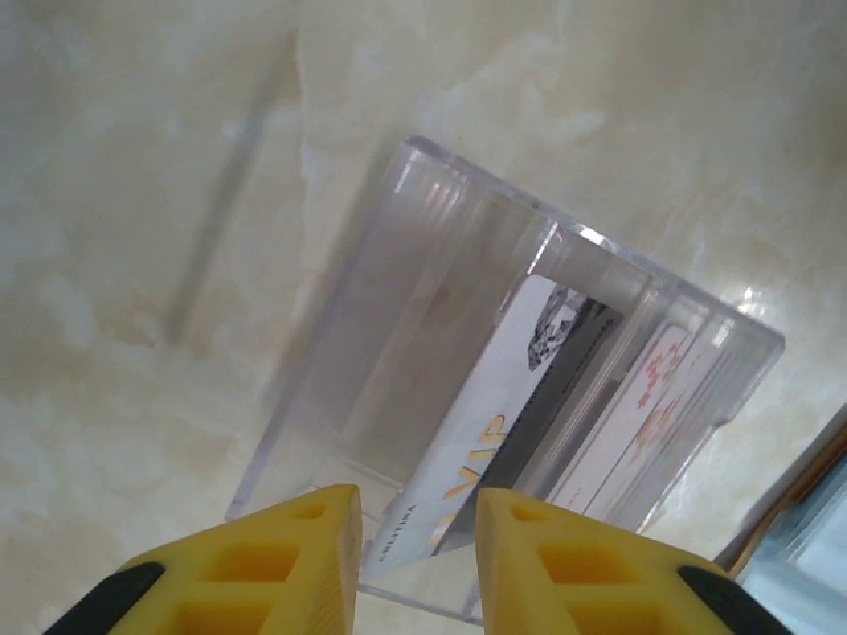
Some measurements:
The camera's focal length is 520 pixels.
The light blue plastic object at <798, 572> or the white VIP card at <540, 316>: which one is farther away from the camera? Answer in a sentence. That would be the light blue plastic object.
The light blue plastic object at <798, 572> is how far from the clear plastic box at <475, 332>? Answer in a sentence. That's roughly 5.5 in.
